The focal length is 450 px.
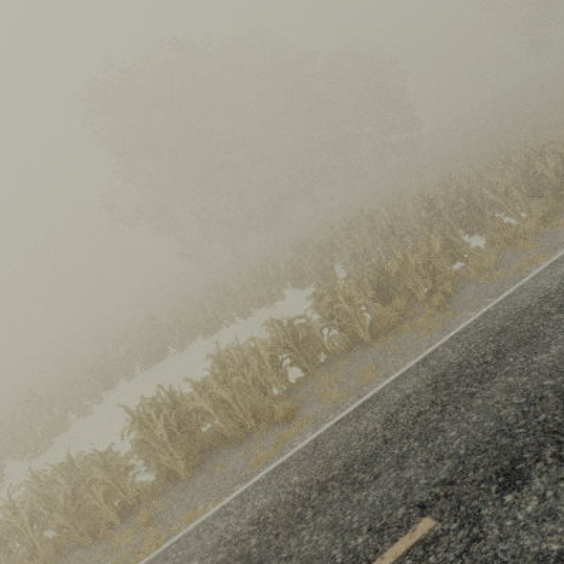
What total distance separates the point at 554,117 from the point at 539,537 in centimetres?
3040

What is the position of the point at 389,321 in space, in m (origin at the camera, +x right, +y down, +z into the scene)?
(2.89, 1.09, 11.85)

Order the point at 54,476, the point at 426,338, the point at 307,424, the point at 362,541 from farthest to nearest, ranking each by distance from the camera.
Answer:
the point at 54,476 > the point at 426,338 > the point at 307,424 > the point at 362,541

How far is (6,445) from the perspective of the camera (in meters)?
19.3

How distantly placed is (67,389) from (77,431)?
2.79 m

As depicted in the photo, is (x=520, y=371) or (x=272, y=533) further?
(x=520, y=371)

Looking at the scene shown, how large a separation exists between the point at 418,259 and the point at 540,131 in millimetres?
17665

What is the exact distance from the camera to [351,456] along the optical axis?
23.8ft

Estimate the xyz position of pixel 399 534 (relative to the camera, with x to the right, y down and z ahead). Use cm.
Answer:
(146, 313, 523)

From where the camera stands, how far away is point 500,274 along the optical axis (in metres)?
11.4

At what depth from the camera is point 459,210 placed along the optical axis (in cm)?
1615

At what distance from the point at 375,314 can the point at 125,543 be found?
7.94 meters

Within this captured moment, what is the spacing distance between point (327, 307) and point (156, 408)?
5.39 m

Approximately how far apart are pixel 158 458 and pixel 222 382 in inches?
84.2

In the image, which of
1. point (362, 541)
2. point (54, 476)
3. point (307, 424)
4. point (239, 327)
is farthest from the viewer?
point (239, 327)

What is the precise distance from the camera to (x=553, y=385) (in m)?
6.27

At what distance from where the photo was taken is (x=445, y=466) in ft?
19.4

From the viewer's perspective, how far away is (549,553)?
4109 millimetres

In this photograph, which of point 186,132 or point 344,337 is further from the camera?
point 186,132

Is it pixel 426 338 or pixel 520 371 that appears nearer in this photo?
pixel 520 371

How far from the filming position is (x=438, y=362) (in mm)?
8650
